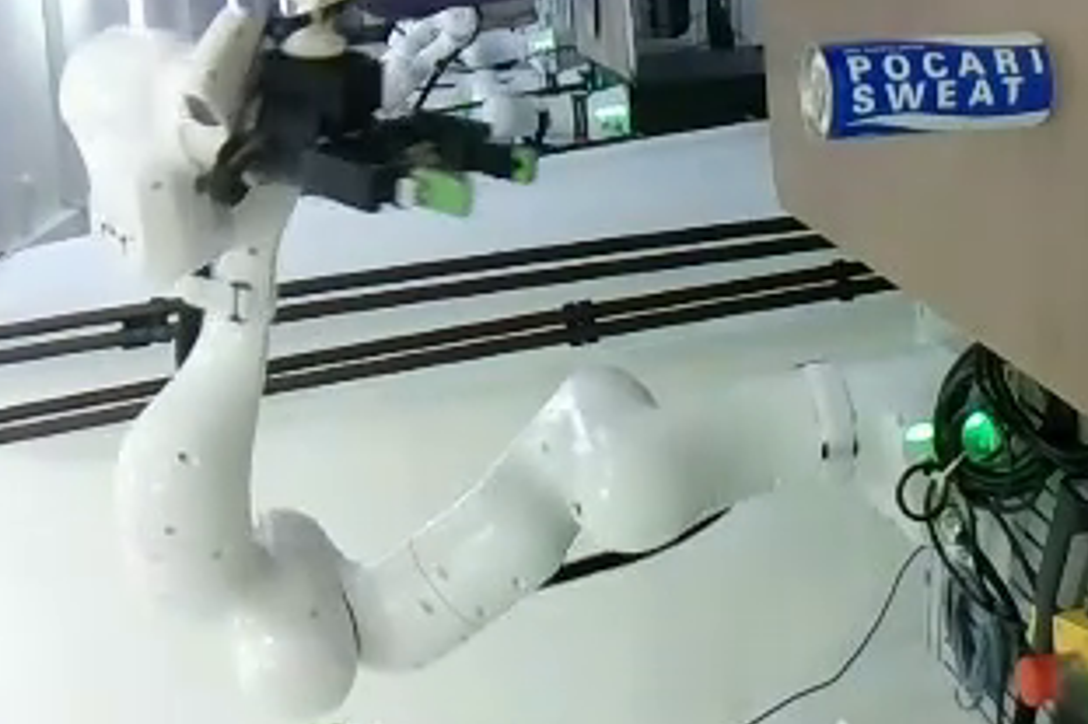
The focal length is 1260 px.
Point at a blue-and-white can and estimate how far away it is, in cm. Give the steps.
Location: (932, 85)
Edge pixels: (799, 94), (1053, 74)
Span in the image = sqrt((1053 - 799)^2 + (94 - 74)^2) = 255 px
Actual span: about 14.1 cm
Depth = focal length * actual span / span in the image = 1260 * 14.1 / 255 = 69.7 cm
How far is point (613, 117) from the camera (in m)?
2.974
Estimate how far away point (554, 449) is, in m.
1.041
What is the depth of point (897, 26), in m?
0.869
